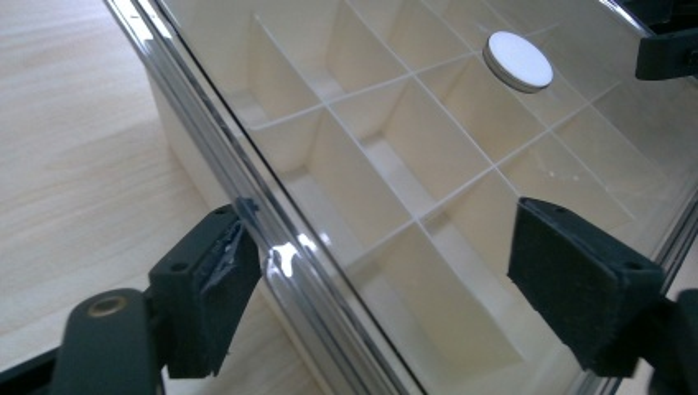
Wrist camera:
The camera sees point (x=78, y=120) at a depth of 6.6 inches.
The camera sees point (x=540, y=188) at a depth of 8.3 inches.
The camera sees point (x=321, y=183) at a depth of 7.3 inches.
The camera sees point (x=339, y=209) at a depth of 7.1 inches.
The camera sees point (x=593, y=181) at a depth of 7.6 inches.
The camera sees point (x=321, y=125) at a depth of 6.4 inches.
